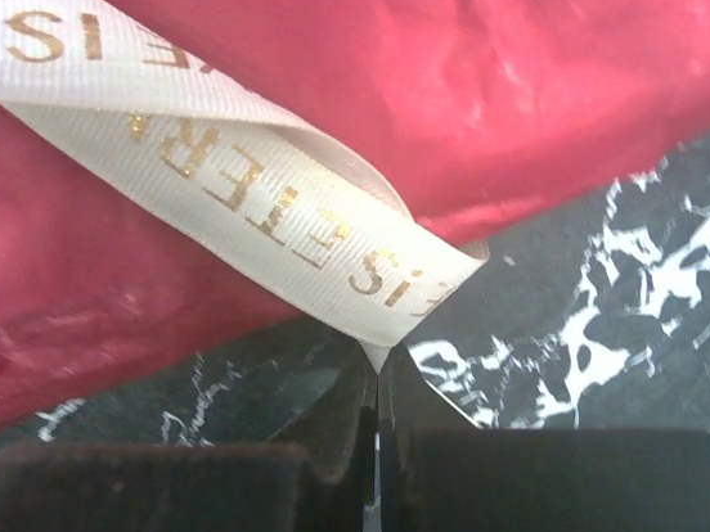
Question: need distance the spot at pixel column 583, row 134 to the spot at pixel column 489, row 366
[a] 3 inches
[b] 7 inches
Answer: [a] 3 inches

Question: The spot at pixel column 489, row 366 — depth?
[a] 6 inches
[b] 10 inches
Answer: [a] 6 inches

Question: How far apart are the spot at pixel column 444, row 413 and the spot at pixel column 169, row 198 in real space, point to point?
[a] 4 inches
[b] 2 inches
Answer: [b] 2 inches

